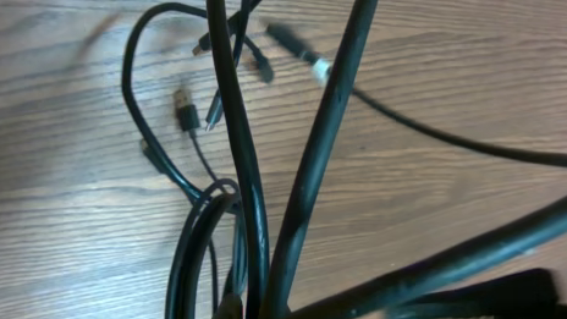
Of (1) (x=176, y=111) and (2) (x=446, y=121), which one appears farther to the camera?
(2) (x=446, y=121)

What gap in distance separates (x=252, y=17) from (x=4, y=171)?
21.2cm

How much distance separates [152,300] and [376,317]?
282 millimetres

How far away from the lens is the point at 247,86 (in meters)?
0.328

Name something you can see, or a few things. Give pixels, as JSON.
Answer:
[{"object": "cables", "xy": [234, 174]}]

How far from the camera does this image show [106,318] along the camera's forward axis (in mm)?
319

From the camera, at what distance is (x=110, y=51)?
272 millimetres

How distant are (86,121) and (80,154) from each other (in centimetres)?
2.5

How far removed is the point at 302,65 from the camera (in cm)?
34.8

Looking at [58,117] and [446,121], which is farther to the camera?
[446,121]

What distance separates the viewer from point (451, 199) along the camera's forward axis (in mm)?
494

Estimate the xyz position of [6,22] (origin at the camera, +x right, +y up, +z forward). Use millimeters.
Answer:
(-173, 86, 239)

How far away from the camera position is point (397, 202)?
1.476ft

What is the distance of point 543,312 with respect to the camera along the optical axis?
0.609ft

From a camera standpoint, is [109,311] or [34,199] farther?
[109,311]

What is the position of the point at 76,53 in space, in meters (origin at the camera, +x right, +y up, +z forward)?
(-0.140, 0.072, 0.262)

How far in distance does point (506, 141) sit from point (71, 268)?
1.668 feet

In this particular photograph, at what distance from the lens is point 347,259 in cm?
43.6
